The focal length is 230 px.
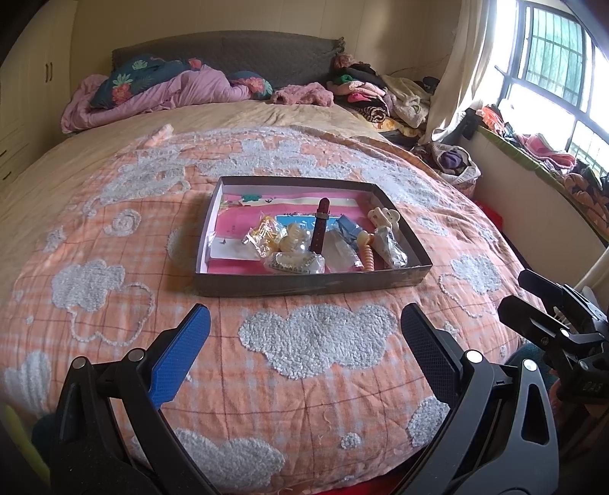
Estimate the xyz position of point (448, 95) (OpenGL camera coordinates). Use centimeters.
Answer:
(110.3, 112.9, -128.1)

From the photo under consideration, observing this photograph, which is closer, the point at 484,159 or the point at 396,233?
the point at 396,233

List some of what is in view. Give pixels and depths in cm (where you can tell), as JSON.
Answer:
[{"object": "quilt", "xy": [316, 342], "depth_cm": 23.2}, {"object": "purple blanket", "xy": [171, 91], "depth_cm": 103.4}, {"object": "shallow dark cardboard tray", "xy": [304, 283], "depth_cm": 25.5}, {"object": "orange spiral hair tie", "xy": [367, 259]}, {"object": "maroon watch", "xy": [319, 228], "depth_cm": 27.8}, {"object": "white card", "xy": [232, 251], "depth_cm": 29.0}]

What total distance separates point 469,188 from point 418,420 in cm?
159.8

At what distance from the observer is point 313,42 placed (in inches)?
58.51

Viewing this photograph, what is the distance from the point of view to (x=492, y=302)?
1.000ft

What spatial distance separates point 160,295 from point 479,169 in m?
2.049

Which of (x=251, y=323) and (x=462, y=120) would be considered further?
(x=462, y=120)

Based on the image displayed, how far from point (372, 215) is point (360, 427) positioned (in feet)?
1.069

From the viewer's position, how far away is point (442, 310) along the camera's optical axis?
275 mm

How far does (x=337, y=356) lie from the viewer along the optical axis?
224 mm

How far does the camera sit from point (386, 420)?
6.94 inches

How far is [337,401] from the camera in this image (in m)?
0.187

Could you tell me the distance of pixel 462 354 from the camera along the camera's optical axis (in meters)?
0.064

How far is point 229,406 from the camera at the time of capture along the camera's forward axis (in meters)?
0.169

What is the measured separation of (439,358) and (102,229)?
463 millimetres

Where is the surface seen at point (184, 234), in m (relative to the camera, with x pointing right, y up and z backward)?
(-0.178, 0.012, -0.316)

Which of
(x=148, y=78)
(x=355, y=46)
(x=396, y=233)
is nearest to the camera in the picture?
(x=396, y=233)
